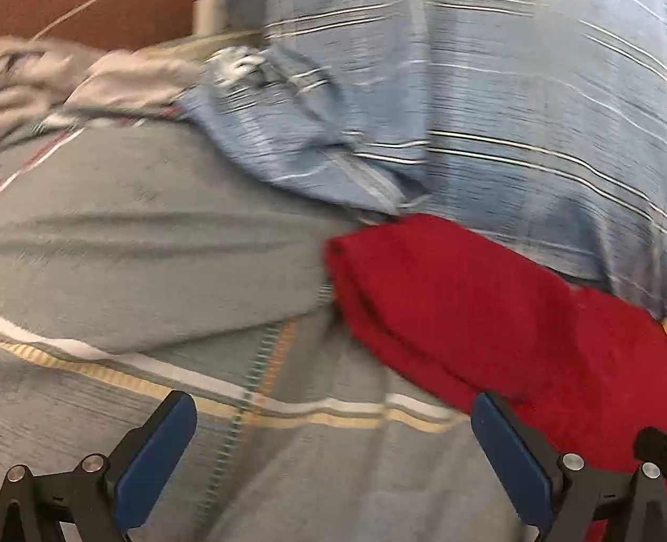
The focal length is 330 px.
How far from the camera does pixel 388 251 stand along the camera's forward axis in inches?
8.44

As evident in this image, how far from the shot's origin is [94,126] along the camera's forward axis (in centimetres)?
15.4

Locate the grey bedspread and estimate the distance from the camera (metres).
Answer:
(84, 269), 0.111 metres

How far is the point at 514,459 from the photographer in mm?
69

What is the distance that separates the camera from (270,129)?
0.647 ft

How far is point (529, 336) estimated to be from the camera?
0.155m

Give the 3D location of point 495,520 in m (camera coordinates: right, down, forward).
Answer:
(0.080, 0.120, 0.110)

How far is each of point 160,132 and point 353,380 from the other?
0.196 meters

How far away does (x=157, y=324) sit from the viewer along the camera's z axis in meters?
0.123

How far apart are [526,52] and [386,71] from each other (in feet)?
0.429

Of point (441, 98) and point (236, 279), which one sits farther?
point (441, 98)

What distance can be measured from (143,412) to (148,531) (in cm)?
5.2

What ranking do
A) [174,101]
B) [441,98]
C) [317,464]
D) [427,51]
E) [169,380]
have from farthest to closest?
[441,98], [427,51], [174,101], [317,464], [169,380]

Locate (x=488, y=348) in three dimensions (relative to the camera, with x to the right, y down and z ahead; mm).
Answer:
(86, 41, 164)

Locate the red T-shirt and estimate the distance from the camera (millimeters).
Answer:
(535, 332), 154 millimeters

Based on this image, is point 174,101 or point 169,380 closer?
point 169,380

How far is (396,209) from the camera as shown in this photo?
253 mm

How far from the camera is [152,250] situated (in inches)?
5.36

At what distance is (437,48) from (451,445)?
12.07 inches
